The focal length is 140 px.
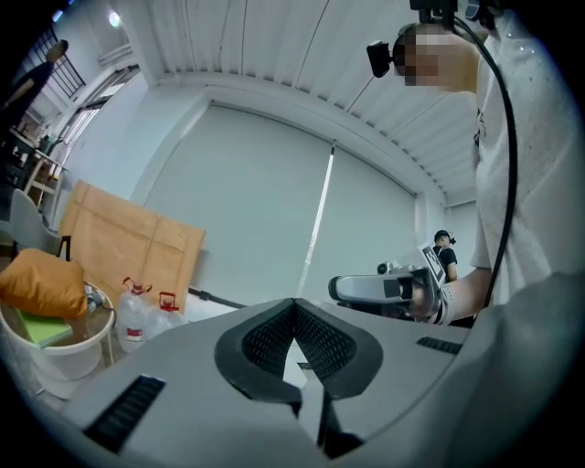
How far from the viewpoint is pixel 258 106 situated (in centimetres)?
143.3

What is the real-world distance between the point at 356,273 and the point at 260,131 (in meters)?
2.110

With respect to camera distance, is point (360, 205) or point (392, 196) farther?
point (392, 196)

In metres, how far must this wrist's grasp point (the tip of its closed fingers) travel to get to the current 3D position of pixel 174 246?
1.212

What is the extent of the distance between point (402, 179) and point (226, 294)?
9.847ft

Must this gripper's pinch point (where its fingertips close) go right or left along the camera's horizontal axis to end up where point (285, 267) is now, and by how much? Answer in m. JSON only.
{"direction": "left", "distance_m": 0.078}

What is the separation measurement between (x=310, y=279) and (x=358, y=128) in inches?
81.04

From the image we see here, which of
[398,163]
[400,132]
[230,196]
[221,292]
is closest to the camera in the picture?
[221,292]

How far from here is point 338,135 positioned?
1638 millimetres

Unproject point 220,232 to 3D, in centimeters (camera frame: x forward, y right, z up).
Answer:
(121.9, -68.0, -1.0)

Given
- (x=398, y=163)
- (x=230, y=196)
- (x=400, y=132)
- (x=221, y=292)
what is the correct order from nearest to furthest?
(x=221, y=292)
(x=230, y=196)
(x=400, y=132)
(x=398, y=163)

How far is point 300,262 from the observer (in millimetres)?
1376

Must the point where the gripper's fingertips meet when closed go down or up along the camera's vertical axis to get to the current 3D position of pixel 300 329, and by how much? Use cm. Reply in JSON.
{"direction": "down", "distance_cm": 2.5}

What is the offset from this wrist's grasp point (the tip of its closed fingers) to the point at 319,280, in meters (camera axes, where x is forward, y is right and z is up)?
(1.290, 0.275, -0.462)

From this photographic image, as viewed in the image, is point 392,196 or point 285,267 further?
point 392,196

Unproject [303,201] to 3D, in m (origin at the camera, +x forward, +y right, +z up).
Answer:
(1.475, 0.112, 0.327)

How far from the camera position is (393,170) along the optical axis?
6.028ft

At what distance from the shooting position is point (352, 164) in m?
1.747

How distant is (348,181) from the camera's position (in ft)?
5.503

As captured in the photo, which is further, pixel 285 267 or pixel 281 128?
pixel 281 128

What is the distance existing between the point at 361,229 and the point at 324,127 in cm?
144.6

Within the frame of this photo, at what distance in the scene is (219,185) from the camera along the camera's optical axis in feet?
4.171

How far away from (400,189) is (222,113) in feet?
9.757

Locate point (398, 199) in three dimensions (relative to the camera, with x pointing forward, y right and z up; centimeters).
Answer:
(190.5, 171.7, 52.1)

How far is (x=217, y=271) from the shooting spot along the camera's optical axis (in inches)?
45.91

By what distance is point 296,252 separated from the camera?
138.0 centimetres

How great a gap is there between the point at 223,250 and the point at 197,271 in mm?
317
